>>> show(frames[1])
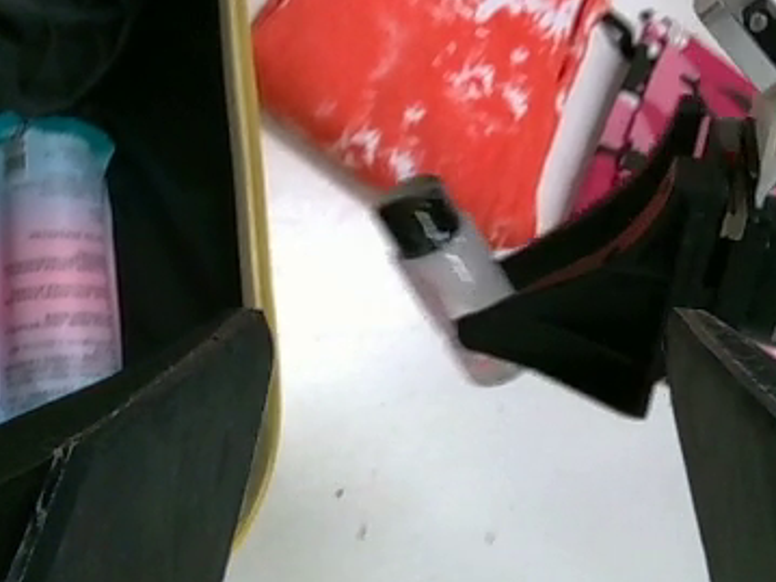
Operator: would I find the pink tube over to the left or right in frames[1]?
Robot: Left
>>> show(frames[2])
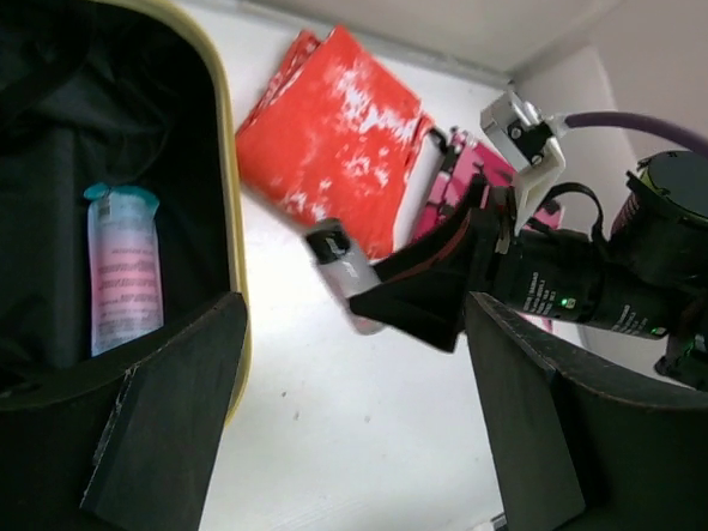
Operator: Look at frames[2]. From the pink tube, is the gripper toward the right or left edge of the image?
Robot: Right
